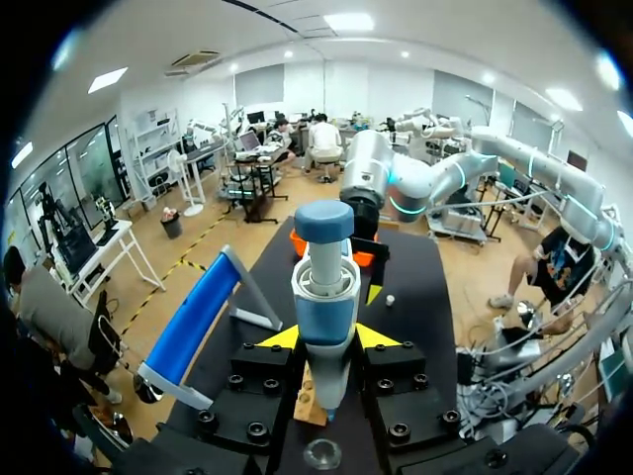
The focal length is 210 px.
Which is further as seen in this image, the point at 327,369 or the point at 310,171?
the point at 310,171

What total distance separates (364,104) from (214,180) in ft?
12.403

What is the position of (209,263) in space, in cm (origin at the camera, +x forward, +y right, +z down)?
(180.7, -114.1, 15.4)

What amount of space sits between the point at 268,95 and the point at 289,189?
3688mm

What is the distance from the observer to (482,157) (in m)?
0.503

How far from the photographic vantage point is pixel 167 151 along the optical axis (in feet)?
10.387

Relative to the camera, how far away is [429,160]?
4.502 m

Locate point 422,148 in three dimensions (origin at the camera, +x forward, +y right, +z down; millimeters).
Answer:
(4326, 2326, -2403)

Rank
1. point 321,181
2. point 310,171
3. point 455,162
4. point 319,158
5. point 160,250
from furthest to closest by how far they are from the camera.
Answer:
point 310,171, point 321,181, point 319,158, point 160,250, point 455,162

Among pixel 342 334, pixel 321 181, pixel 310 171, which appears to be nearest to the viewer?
pixel 342 334

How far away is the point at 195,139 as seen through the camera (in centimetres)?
225.2

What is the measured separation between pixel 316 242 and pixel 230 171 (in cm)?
316.9

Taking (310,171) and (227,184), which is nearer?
(227,184)

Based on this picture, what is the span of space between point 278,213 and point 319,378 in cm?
249.5

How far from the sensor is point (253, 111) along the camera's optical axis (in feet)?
15.648

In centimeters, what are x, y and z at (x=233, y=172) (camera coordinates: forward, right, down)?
(268.9, -134.4, -108.5)

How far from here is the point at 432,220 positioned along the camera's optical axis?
87.86 inches

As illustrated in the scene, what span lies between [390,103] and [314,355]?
17.658 feet

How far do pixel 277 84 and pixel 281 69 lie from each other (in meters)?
0.455

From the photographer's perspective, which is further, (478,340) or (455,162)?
(478,340)

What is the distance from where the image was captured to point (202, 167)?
3.885 metres

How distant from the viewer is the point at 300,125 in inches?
160.02

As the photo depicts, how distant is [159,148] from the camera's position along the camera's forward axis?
2.869 m
